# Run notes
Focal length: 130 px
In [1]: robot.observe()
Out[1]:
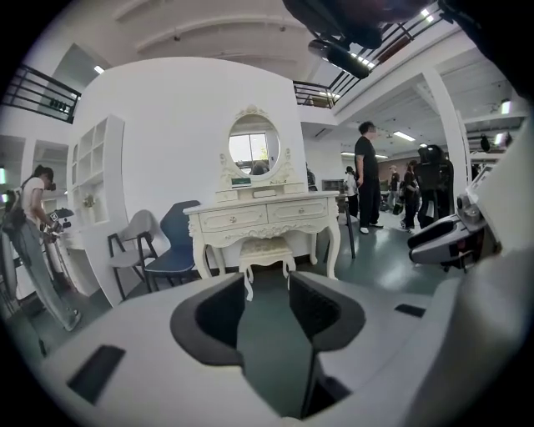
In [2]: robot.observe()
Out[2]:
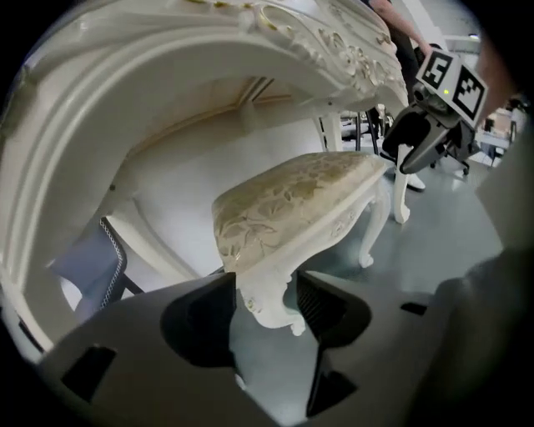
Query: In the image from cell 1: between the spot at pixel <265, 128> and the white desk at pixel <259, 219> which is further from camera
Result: spot at pixel <265, 128>
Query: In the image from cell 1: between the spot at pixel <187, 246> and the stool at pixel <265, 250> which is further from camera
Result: spot at pixel <187, 246>
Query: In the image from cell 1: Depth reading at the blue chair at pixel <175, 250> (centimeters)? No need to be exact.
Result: 79
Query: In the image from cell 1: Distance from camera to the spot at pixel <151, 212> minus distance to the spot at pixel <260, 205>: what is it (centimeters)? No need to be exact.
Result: 15
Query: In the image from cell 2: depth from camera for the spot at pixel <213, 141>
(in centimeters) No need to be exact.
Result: 35
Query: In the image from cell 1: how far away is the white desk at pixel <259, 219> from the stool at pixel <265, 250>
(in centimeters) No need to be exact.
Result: 21
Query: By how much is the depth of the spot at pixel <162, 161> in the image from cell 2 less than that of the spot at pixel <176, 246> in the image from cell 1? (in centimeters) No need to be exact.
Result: 50
